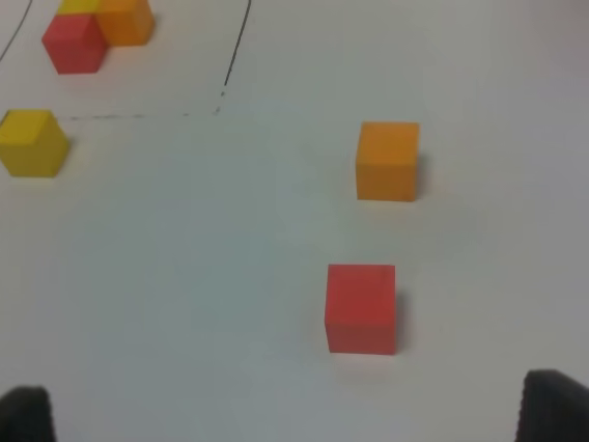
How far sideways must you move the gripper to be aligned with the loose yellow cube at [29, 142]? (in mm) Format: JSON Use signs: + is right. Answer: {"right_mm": -171}
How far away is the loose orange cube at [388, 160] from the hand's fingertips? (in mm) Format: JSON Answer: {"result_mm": 332}
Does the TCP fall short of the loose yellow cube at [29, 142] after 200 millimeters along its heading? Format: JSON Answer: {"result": true}
